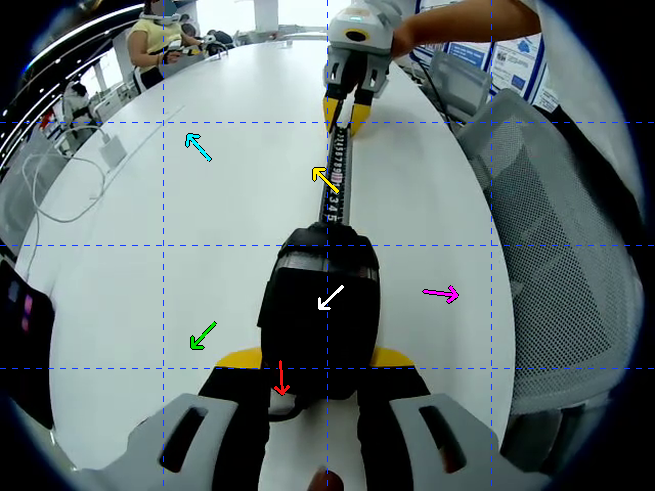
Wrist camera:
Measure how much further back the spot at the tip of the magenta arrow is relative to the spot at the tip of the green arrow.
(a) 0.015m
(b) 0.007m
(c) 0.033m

c

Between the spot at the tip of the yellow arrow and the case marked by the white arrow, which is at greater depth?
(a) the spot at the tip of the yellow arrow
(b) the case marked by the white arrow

a

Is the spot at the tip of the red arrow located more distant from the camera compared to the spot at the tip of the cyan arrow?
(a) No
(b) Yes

a

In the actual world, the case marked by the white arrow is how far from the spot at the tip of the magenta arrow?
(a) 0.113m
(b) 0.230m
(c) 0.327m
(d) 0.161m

d

